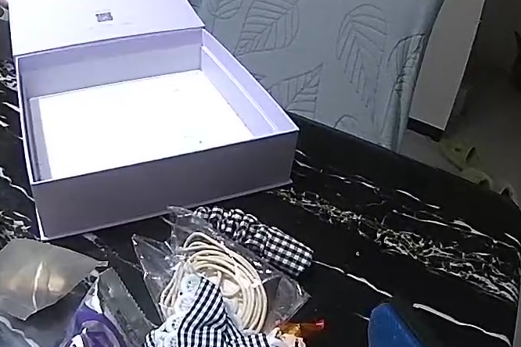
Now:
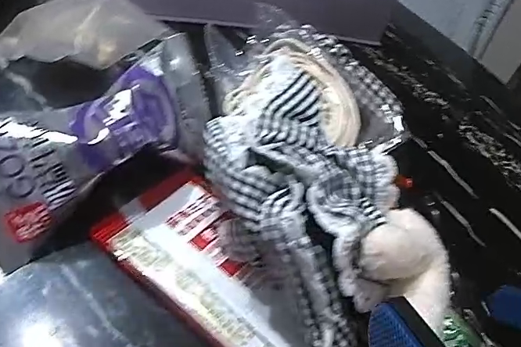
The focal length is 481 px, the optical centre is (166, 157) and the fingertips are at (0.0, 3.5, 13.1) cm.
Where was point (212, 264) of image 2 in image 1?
out of view
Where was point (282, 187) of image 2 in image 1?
out of view
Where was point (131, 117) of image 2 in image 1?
out of view
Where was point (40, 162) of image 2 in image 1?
out of view
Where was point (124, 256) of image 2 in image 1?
out of view
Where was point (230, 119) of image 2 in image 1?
[160, 334]
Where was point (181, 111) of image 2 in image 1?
[125, 327]
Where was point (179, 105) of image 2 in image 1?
[122, 324]
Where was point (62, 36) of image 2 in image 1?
[23, 292]
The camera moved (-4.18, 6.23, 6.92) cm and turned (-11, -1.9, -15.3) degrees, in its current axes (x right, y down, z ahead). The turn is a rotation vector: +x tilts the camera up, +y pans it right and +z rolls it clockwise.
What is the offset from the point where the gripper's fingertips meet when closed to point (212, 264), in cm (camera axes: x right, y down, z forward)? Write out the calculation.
In image 1: out of view, so can't triangulate
Estimated depth ≈ 19.6 cm
Right of the camera = (x − centre x) × depth ÷ focal length = (212 − 166) × 19.6 ÷ 481 = 1.9 cm
Down from the camera = (y − centre y) × depth ÷ focal length = (264 − 157) × 19.6 ÷ 481 = 4.4 cm
From the fingertips = (right, down, depth) − fingertips = (1.9, 4.4, 19.6) − (0.0, 3.5, 13.1) = (1.9, 0.9, 6.5) cm
Is that point where the fingertips would close? no
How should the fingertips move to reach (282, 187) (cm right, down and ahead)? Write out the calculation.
In image 1: out of view, so can't triangulate
Estimated depth ≈ 17.4 cm
Right of the camera = (x − centre x) × depth ÷ focal length = (282 − 166) × 17.4 ÷ 481 = 4.2 cm
Down from the camera = (y − centre y) × depth ÷ focal length = (187 − 157) × 17.4 ÷ 481 = 1.1 cm
From the fingertips = (right, down, depth) − fingertips = (4.2, 1.1, 17.4) − (0.0, 3.5, 13.1) = (4.2, -2.4, 4.3) cm
Is that point where the fingertips would close? no
